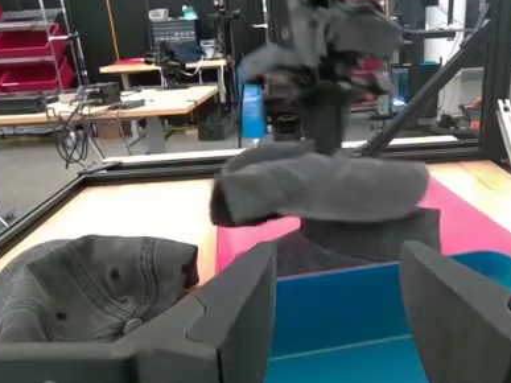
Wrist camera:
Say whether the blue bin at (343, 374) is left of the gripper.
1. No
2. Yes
1
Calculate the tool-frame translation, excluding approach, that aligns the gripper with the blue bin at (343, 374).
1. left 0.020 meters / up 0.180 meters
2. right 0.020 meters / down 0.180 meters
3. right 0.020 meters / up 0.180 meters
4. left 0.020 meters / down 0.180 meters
2
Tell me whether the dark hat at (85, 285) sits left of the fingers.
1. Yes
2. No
1
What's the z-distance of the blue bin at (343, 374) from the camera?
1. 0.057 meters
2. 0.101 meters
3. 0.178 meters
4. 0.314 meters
4
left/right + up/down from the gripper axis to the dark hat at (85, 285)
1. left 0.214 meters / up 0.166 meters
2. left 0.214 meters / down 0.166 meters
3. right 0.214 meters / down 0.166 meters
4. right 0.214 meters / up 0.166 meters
2
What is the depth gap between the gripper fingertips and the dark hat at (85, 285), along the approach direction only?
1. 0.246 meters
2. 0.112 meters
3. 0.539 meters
1
